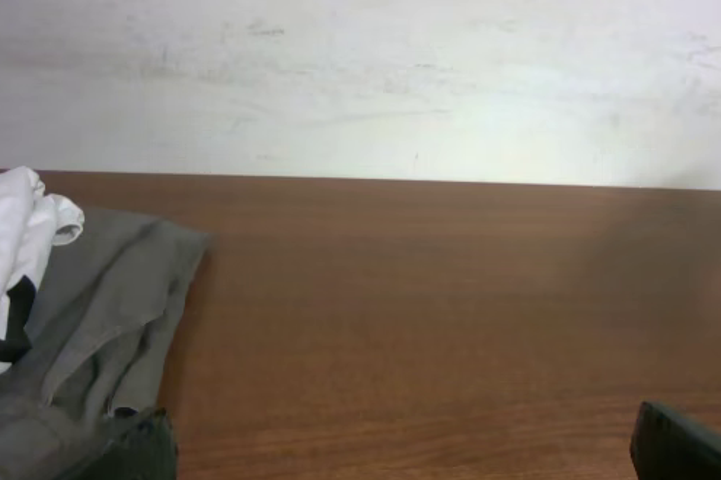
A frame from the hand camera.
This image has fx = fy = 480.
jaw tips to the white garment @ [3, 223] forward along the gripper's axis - 196 mm
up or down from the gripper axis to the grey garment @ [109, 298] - down
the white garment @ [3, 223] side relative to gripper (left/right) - left
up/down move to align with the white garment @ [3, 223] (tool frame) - 32 mm down
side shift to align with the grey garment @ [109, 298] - 193 mm to the left
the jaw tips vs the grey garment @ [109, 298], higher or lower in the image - lower
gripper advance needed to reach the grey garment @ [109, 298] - 192 mm
